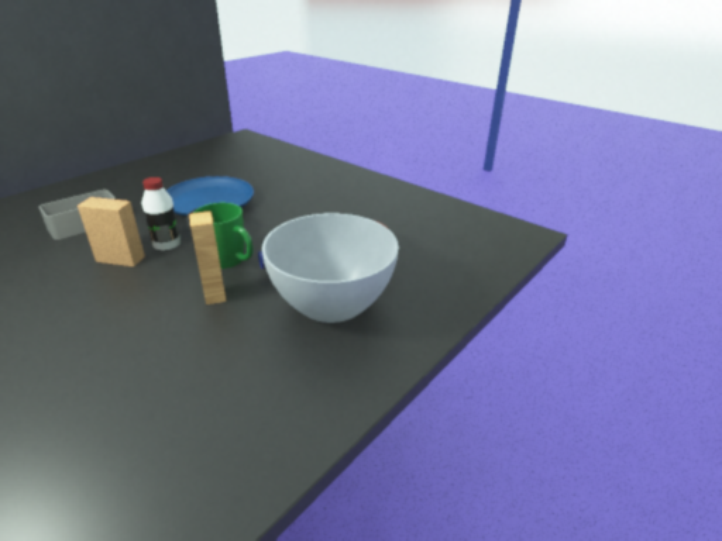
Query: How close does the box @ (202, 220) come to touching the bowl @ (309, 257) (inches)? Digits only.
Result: 2.7
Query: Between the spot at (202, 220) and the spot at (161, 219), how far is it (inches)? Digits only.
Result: 8.2
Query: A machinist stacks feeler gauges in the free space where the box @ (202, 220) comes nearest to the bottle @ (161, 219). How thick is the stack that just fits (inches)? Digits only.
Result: 6.4
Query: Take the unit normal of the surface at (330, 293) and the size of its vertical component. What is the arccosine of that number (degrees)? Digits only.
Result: 81
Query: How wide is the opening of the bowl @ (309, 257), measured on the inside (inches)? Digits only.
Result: 7.5
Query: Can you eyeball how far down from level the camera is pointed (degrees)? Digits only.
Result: 33
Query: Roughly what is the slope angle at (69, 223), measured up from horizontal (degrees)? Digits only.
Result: 90
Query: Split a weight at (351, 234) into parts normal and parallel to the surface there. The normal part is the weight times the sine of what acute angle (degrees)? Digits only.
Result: 14
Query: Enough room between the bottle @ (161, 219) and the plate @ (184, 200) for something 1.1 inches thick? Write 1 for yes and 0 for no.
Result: 1
